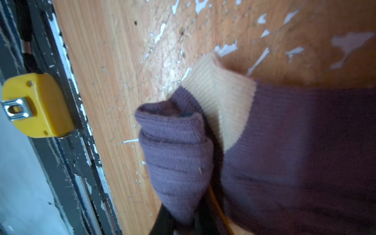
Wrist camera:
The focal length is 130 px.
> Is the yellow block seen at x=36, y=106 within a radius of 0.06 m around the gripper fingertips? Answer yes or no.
no
